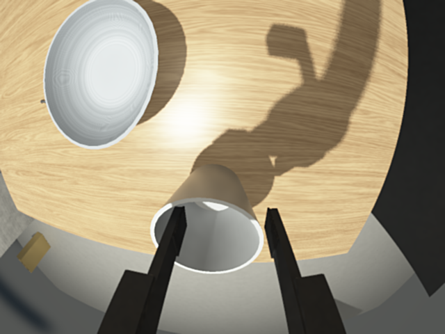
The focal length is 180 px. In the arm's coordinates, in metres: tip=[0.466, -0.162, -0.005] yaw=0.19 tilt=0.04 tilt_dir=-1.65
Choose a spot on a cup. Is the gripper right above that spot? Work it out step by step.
Cup: pixel (211, 223)
Spot straight below the gripper: (227, 178)
Error right in the image ~ -0.015 m
Error up in the image ~ -0.047 m
Image right, in the arm's axes = (cos(yaw), sin(yaw)) = (cos(0.19), sin(0.19)) = (0.982, 0.189)
Image up, in the arm's axes = (-sin(yaw), cos(yaw)) = (-0.189, 0.982)
Move = error right * image right + error up * image up = -0.015 * (0.982, 0.189) + (-0.047) * (-0.189, 0.982) = (-0.006, -0.049) m
New position = tip + move = (0.466, -0.162) + (-0.006, -0.049) = (0.460, -0.211) m
Distance to move = sqrt((-0.006)**2 + (-0.049)**2) = 0.049 m
Lined up (within 0.02 m)? 0.049 >= 0.02, so no
